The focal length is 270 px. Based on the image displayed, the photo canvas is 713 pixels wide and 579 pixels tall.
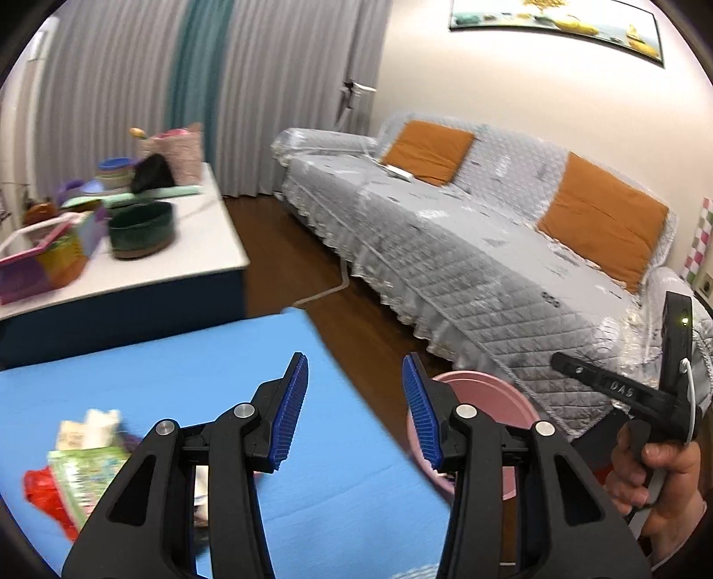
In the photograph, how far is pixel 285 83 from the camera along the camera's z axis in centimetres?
164.6

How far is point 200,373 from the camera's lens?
12.53 inches

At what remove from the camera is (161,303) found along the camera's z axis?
33.0cm

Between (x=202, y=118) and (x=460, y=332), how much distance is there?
206.4 centimetres

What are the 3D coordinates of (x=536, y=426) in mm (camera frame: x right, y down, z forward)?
(55, 42, 63)

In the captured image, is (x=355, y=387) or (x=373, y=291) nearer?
(x=355, y=387)

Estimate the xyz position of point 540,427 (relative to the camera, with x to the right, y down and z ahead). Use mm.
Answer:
(56, 42, 62)

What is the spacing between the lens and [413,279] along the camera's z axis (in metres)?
0.829

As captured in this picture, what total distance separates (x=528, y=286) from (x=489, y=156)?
99.4 cm

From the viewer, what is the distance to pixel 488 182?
3.936ft

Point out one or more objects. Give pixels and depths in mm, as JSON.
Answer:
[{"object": "bin", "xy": [498, 396], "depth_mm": 441}, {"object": "white side table", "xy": [187, 240], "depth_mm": 417}, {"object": "green bowl", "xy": [140, 229], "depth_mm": 328}]

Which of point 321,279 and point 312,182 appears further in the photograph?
point 312,182

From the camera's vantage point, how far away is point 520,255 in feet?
2.037

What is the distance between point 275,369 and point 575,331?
574mm

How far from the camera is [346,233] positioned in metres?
1.111

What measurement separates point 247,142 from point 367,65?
1283 millimetres

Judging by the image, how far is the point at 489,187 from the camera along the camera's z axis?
119.5cm
